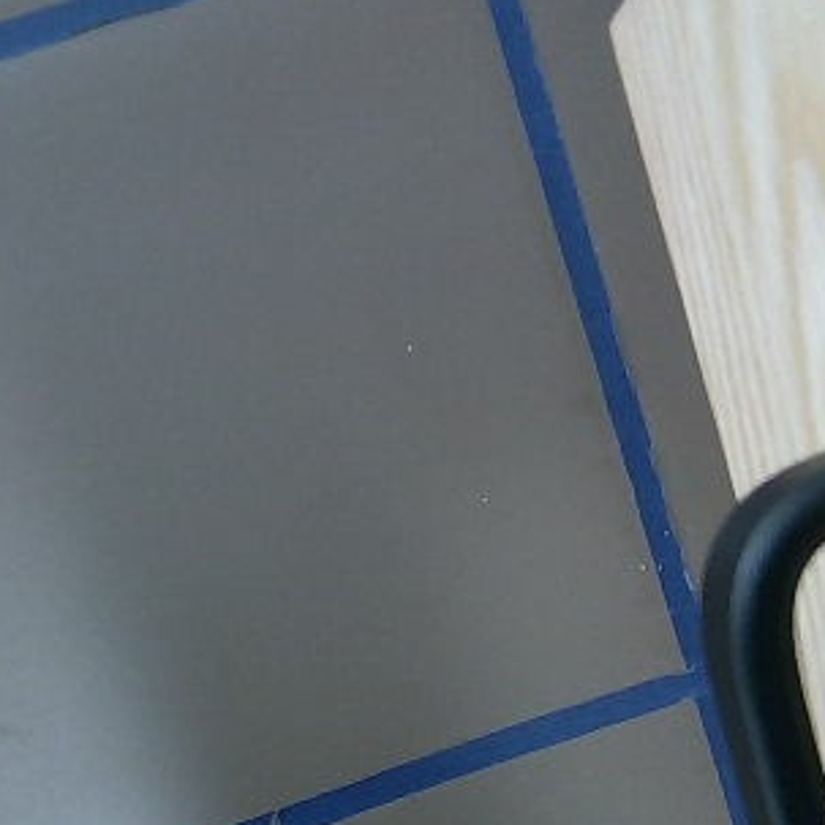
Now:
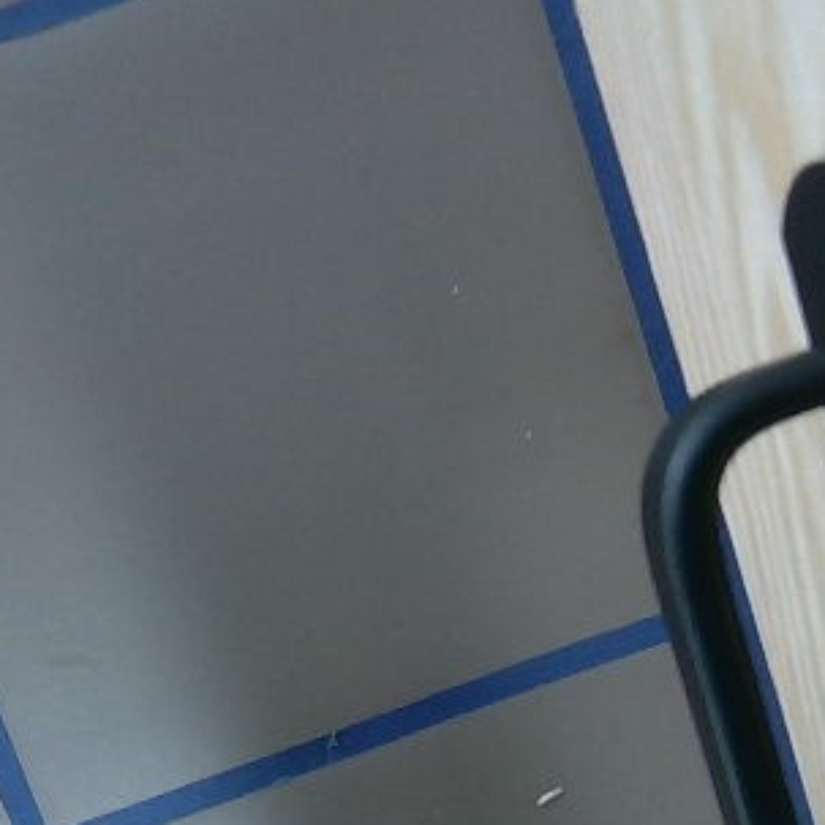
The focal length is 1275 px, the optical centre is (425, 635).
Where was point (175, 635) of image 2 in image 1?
[111, 705]
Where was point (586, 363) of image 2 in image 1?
[551, 426]
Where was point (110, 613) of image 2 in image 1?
[41, 681]
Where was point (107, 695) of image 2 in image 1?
[37, 768]
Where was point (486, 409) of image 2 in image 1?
[444, 472]
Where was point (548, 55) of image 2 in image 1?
[514, 105]
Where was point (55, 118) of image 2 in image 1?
out of view
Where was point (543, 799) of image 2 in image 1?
out of view
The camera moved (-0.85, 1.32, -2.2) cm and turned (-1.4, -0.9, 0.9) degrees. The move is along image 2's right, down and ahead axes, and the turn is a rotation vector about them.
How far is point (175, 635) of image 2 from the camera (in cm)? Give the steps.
In image 1: (111, 705)
Lens distortion: small
With the camera's turn undone = (111, 705) rotated by (1.4, 0.9, -0.9) degrees = (133, 678)
Shift in y = 678 - 635 = 43 px
Pixels from centre = 678 - 635 = 43 px
Depth = (focal length * move down - pixels from centre * move ahead) / shift = (1275 * 1.32 - 43 * (-2.2)) / 43 = (1683 - (-94.6)) / 43 = 1777.6 / 43 = 41.3 cm
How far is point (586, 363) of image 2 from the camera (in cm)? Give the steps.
In image 1: (551, 426)
Lens distortion: small
With the camera's turn undone = (551, 426) rotated by (1.4, 0.9, -0.9) degrees = (568, 391)
Shift in y = 391 - 363 = 28 px
Pixels from centre = 391 - 635 = -244 px
Depth = (focal length * move down - pixels from centre * move ahead) / shift = (1275 * 1.32 - (-244) * (-2.2)) / 28 = (1683 - 536.8) / 28 = 1146.2 / 28 = 40.9 cm
